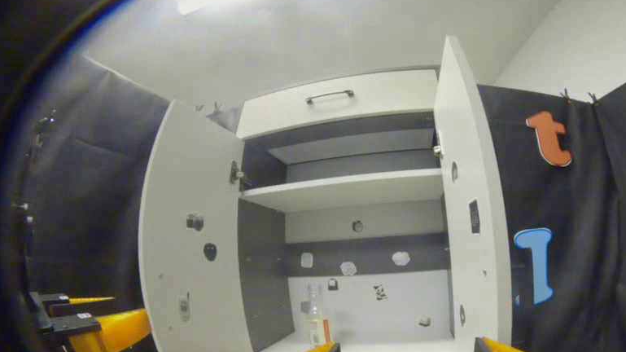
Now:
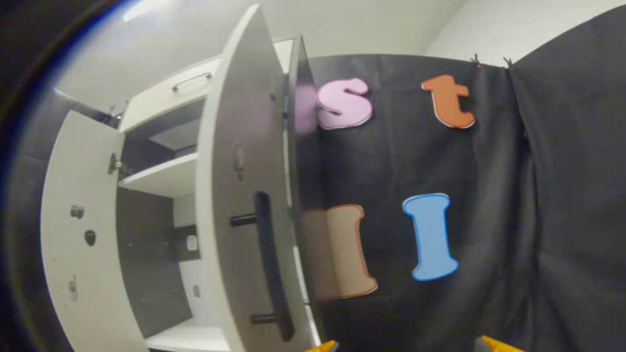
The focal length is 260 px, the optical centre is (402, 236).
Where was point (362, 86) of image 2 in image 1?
hidden
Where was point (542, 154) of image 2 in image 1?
[625, 192]
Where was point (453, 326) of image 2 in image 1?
[541, 348]
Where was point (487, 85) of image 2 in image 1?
[578, 123]
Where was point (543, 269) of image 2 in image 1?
[619, 298]
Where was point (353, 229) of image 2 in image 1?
hidden
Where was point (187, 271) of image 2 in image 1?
[296, 287]
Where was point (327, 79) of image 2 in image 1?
hidden
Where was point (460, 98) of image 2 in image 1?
[558, 135]
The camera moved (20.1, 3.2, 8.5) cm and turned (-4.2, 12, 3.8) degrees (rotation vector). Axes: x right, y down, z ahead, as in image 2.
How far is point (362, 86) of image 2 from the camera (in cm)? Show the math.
In image 1: hidden, so can't triangulate
Depth ≈ 79.8 cm
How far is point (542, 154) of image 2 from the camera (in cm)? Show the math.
In image 1: (625, 192)
Lens distortion: too large to triangulate
Depth ≈ 87.6 cm
